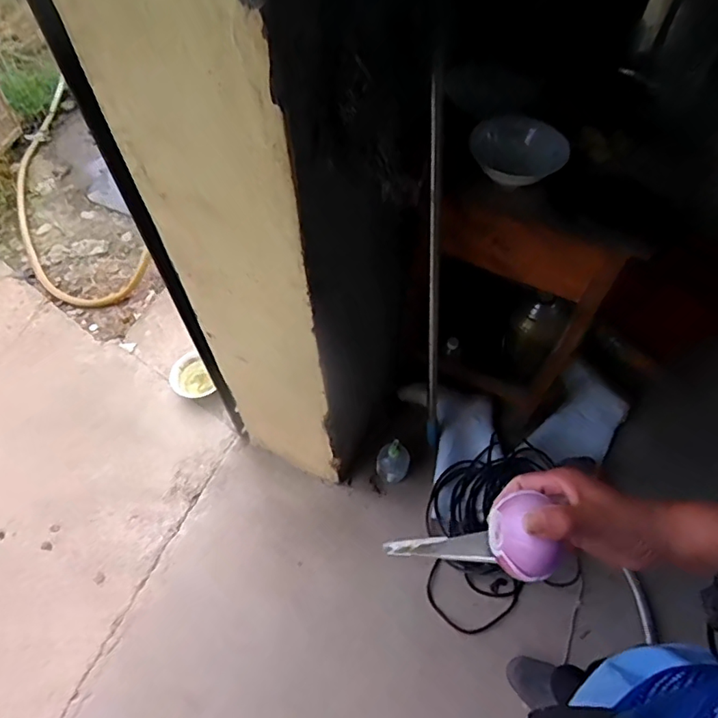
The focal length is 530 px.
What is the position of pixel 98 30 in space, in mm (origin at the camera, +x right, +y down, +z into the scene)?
(-287, -362, 580)

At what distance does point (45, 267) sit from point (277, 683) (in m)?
1.765

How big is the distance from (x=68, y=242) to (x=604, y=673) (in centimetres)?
234.2

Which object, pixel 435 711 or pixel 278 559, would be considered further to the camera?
pixel 278 559

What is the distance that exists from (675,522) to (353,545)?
43.14 inches

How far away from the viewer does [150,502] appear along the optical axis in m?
1.499

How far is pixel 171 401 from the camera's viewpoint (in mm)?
1696

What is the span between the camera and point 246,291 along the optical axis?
879 millimetres

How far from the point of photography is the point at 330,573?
4.520ft

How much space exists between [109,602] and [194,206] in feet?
3.686

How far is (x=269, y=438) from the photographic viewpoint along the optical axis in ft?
4.863

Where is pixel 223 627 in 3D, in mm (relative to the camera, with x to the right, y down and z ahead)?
(-348, 688, 1350)

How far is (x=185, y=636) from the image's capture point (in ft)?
4.408

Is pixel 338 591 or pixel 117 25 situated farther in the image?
pixel 338 591

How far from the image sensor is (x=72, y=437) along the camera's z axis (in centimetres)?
165.1

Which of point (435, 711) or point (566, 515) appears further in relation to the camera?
point (435, 711)

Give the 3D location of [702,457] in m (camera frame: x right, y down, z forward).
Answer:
(1.044, 0.298, 1.601)

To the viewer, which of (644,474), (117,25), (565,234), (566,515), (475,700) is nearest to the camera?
(566,515)

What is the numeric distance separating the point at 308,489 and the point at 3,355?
4.047 ft

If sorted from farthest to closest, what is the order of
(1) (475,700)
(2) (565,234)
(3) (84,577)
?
(3) (84,577) > (1) (475,700) > (2) (565,234)

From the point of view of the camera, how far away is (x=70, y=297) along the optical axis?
2.001 meters

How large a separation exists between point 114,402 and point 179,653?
0.795 metres

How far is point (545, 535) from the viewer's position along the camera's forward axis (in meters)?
0.393
